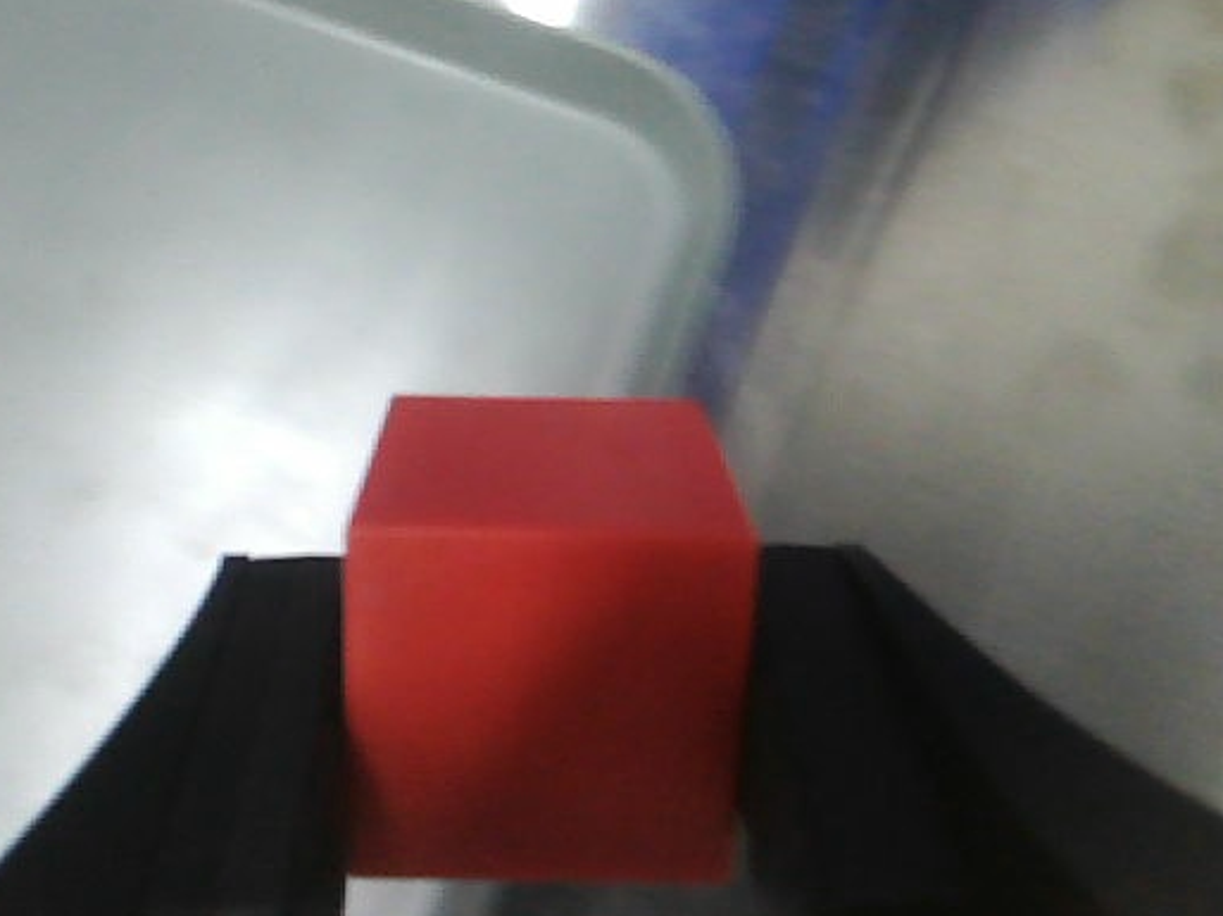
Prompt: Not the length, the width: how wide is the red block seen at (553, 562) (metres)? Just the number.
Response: 0.034

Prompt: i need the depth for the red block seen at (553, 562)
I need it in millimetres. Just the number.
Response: 97

